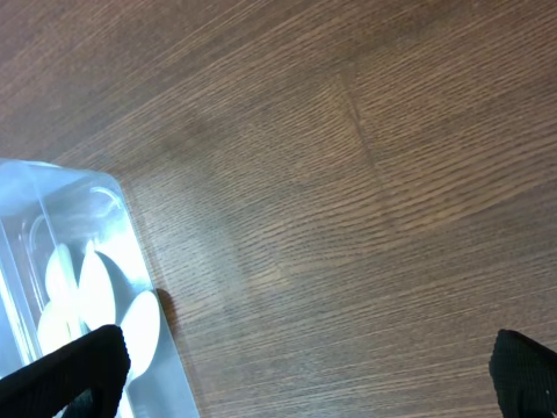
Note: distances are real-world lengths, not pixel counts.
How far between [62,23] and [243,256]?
22.3 cm

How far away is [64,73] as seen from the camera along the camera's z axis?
0.293 meters

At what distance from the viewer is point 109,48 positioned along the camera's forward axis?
27.6cm

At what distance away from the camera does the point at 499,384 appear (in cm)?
8.8

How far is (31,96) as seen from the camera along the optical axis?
306 millimetres

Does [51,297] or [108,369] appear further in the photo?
[51,297]

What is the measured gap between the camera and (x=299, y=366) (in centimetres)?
23.0

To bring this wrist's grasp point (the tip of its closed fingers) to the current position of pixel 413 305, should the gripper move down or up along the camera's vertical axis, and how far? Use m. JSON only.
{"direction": "down", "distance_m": 0.019}

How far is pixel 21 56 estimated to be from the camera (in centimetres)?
30.9

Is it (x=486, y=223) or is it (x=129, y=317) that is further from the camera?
(x=129, y=317)

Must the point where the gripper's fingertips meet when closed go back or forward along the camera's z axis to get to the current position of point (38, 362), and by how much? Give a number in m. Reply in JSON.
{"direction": "back", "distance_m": 0.019}

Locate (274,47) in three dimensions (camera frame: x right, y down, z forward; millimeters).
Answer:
(-2, -98, 228)

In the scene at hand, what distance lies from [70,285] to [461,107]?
294mm

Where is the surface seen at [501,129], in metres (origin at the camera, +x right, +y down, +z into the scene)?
(0.114, -0.041, 0.182)

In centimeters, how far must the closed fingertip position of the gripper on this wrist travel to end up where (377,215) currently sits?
12.8

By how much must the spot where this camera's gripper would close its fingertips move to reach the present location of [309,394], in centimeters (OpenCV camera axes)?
(1.2, 7.9, 13.4)

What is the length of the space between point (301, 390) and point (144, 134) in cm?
19.8

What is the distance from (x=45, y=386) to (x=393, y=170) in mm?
178

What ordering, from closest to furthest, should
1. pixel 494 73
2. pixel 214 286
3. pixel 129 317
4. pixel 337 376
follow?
pixel 494 73
pixel 337 376
pixel 214 286
pixel 129 317

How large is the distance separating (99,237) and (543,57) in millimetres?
298

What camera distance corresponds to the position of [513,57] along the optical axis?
0.587 feet

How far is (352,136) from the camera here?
21.2 cm

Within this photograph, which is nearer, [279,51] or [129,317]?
[279,51]

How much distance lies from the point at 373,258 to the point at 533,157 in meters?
0.097

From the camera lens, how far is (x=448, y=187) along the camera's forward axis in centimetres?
19.4

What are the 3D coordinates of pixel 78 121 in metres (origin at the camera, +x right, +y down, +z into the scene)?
(-0.147, -0.065, 0.289)

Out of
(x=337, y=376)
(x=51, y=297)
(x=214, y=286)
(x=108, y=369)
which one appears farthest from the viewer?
(x=51, y=297)
